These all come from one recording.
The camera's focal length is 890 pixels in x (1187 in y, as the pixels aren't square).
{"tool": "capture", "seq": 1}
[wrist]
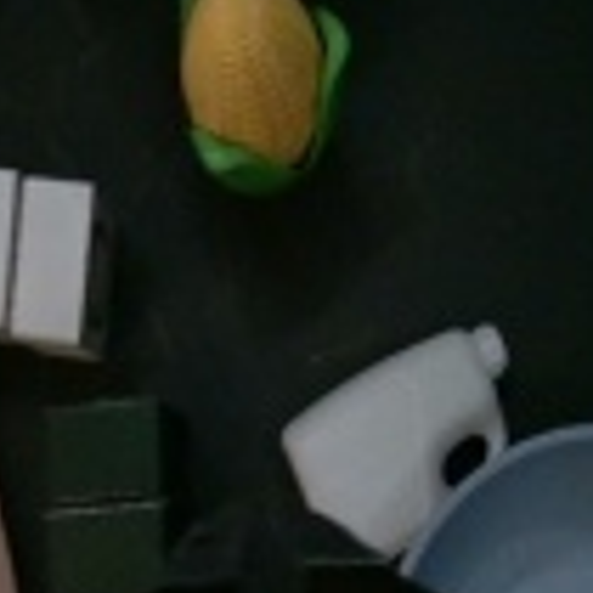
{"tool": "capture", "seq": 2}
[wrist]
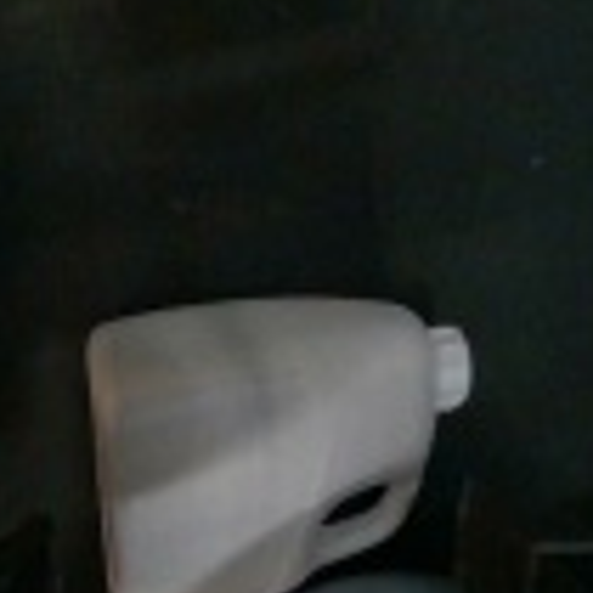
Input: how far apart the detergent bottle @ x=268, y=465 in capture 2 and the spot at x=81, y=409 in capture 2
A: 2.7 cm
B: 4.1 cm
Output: B
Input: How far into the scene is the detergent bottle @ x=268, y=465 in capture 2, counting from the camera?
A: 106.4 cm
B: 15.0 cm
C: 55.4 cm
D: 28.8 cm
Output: B
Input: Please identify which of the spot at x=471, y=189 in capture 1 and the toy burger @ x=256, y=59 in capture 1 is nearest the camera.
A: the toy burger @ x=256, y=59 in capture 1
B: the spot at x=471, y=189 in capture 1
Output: A
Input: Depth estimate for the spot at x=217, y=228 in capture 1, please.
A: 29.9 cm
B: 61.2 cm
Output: A
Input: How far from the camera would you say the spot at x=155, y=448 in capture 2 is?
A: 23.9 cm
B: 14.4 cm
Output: B
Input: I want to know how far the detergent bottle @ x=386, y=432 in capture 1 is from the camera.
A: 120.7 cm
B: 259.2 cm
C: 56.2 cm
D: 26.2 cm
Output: D
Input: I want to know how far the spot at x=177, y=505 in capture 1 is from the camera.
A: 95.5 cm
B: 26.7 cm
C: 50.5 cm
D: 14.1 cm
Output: B
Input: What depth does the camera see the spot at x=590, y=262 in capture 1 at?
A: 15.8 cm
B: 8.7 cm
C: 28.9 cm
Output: C
